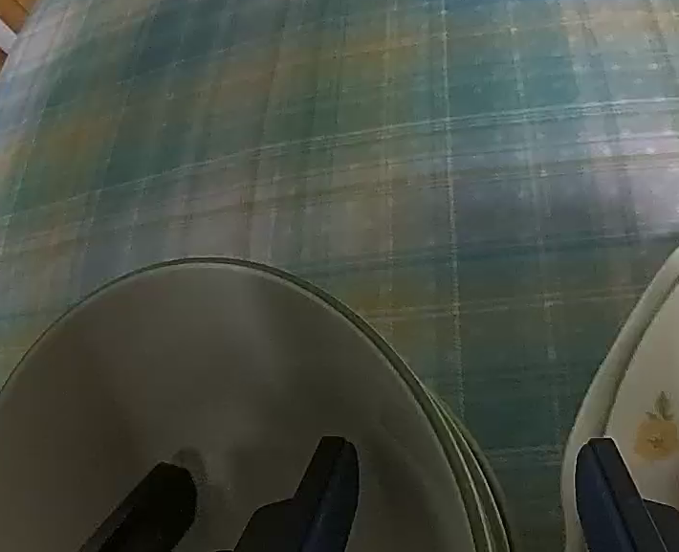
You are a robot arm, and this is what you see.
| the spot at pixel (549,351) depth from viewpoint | 17.9 cm |
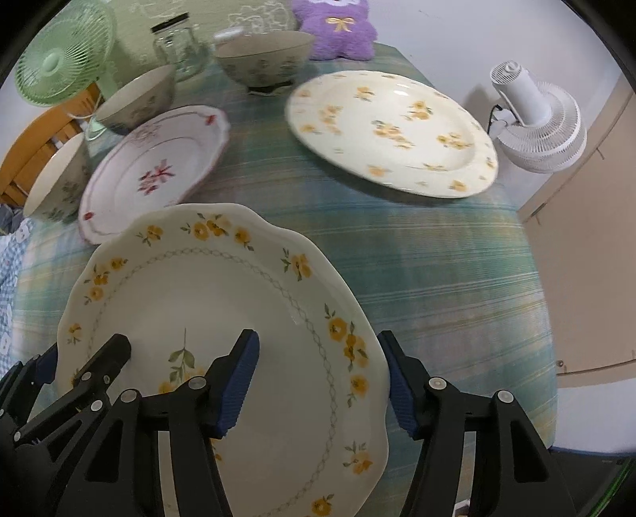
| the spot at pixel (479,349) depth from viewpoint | 14.0 cm |
